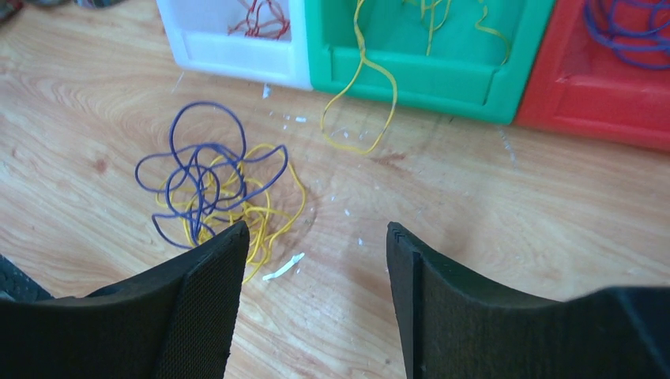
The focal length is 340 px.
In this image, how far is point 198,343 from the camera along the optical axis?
9.3cm

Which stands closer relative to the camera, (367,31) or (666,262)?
(666,262)

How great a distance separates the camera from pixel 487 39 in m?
0.218

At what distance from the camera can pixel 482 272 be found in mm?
190

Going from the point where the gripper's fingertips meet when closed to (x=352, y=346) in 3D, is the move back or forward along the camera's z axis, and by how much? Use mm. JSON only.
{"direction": "forward", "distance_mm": 53}

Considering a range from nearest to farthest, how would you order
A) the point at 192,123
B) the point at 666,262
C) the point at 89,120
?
the point at 666,262
the point at 192,123
the point at 89,120

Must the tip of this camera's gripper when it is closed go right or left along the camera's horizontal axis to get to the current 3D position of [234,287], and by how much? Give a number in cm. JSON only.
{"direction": "left", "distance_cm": 3.0}

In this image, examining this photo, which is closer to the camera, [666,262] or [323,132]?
[666,262]

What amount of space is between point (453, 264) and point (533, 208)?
0.122 m

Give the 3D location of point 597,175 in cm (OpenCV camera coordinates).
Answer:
(14.5, -0.7, 18.4)

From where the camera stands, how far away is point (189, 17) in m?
0.250

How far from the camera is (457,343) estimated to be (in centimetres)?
6.9

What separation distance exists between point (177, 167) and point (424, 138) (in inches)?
7.74

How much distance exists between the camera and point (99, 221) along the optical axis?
29.1cm

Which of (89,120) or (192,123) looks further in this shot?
(89,120)

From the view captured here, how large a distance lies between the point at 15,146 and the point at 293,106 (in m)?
0.320

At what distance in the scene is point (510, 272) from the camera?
0.609 ft

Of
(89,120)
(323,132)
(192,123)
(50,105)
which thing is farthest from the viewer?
(50,105)

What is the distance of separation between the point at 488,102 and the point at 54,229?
368 millimetres

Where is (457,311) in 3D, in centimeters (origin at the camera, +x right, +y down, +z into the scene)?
(2.5, 2.5, 6.9)

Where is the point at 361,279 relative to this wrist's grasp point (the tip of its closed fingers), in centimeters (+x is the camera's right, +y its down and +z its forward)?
(2.4, 3.7, 6.1)

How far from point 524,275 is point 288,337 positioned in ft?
0.472

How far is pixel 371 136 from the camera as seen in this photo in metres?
0.231

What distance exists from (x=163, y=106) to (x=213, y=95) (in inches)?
2.10

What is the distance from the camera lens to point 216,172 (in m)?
0.264

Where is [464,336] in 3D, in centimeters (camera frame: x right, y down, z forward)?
(2.5, 2.8, 6.4)

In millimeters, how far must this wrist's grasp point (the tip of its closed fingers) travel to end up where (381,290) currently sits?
79
